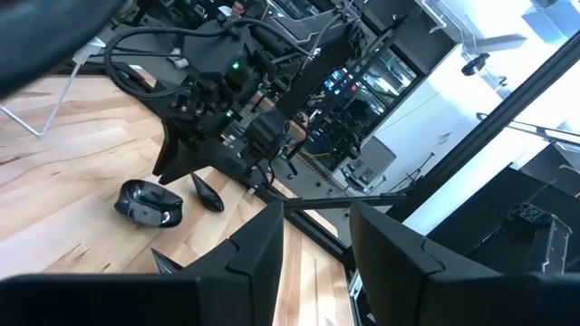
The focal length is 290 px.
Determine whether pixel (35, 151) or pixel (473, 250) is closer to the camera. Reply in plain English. Pixel (35, 151), I think.
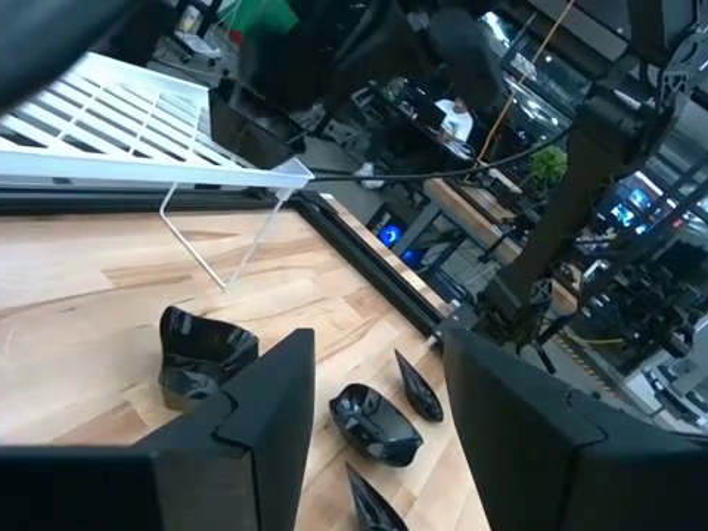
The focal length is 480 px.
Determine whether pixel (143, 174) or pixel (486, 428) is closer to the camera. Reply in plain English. Pixel (486, 428), I think.
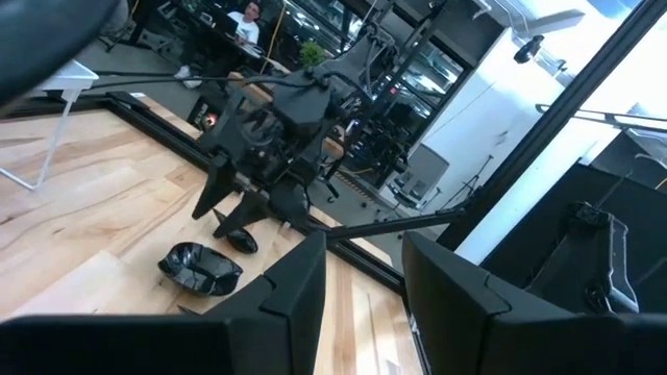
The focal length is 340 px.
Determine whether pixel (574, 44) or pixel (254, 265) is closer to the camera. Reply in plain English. Pixel (254, 265), I think.
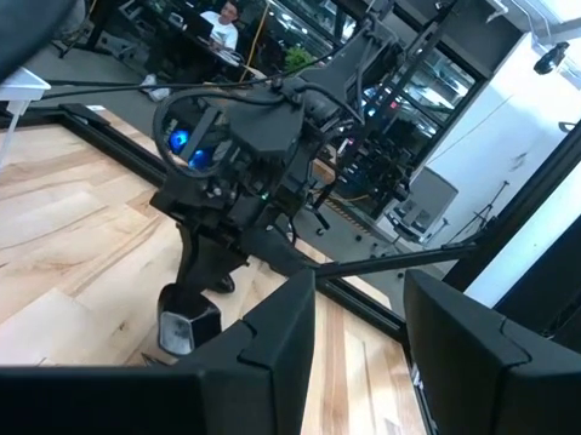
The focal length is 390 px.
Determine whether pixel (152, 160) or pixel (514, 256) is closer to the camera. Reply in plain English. Pixel (152, 160), I think.
